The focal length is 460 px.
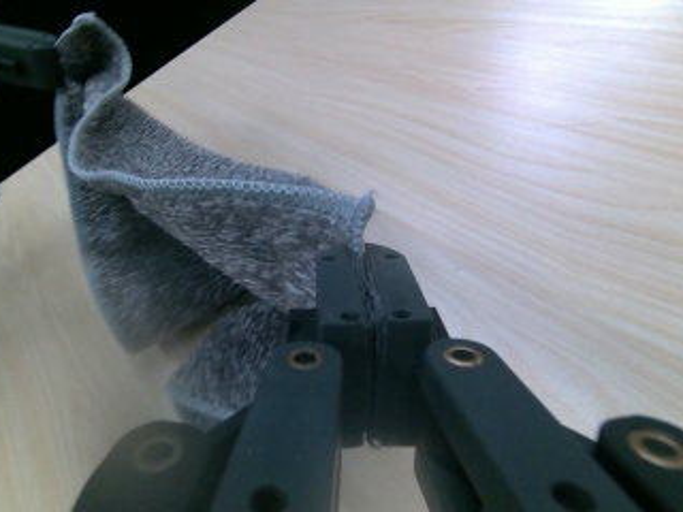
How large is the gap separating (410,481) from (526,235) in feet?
0.456

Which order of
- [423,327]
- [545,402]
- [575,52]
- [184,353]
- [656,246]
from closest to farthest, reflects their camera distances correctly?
[423,327], [545,402], [656,246], [184,353], [575,52]

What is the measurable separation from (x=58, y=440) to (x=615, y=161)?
1.175 ft

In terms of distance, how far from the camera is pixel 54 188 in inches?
18.24

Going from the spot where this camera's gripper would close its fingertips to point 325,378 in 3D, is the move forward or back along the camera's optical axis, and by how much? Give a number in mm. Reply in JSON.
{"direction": "back", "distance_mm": 46}

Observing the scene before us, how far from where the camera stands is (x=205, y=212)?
0.169 meters

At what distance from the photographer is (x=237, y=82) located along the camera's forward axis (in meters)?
0.480

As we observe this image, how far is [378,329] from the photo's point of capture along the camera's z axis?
83 mm

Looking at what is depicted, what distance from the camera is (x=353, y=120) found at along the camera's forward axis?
1.215 feet

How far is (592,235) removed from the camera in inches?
9.50

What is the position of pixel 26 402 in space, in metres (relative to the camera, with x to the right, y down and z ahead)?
(-0.206, 0.095, 0.289)

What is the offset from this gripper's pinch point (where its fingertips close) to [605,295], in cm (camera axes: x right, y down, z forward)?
(11.9, 1.0, 10.7)

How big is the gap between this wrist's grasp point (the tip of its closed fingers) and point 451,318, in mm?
135

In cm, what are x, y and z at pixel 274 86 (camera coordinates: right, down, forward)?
(-6.6, -16.6, 45.0)

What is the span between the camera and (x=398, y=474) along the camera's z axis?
197 millimetres

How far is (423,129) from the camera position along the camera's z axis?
0.336m

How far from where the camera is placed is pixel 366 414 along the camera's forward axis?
83 mm

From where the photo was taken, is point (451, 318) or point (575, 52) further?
point (575, 52)

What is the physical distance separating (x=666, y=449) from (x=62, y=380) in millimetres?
326

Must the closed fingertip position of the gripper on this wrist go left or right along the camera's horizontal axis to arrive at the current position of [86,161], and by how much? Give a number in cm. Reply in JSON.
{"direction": "left", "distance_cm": 11.5}

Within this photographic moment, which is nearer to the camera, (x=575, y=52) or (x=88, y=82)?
(x=88, y=82)

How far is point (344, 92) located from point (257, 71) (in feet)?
0.434

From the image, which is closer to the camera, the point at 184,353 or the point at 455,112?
the point at 184,353

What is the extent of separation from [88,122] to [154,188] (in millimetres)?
75

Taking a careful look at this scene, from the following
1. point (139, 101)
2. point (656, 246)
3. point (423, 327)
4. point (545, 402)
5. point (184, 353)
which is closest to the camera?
point (423, 327)

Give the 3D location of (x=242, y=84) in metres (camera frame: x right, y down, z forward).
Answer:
(-0.103, -0.178, 0.474)

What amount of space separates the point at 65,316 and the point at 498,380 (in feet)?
1.144
